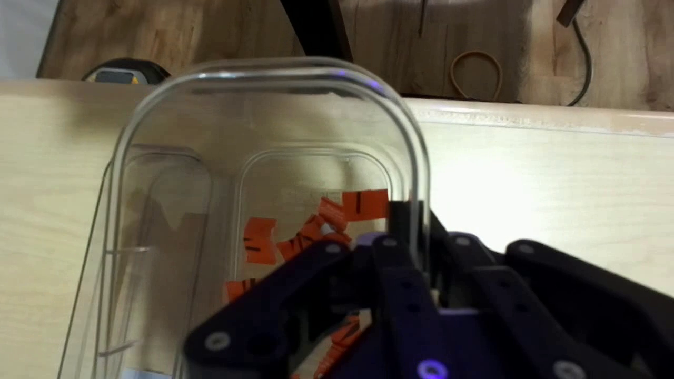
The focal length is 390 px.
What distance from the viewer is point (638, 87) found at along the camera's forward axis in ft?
3.357

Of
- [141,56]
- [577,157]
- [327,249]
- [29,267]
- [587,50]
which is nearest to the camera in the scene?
[327,249]

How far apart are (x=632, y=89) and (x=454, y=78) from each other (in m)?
0.456

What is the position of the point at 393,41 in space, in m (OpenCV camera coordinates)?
(0.163, -0.450, 1.171)

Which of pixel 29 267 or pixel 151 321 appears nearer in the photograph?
pixel 151 321

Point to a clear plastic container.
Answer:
[295,76]

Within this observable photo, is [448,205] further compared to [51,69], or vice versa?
[51,69]

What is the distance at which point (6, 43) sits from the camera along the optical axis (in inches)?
47.98

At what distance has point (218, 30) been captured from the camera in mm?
1278

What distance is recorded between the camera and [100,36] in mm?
1352

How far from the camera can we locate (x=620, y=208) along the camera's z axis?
275mm

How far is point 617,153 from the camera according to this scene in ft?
0.926

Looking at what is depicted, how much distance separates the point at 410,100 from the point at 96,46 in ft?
4.702

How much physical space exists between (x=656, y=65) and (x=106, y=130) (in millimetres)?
1282

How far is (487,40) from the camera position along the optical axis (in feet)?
3.682

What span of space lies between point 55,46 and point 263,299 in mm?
1705

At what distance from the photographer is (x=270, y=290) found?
101mm

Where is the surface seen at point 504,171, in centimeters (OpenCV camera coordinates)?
(12.5, -1.4, 29.3)
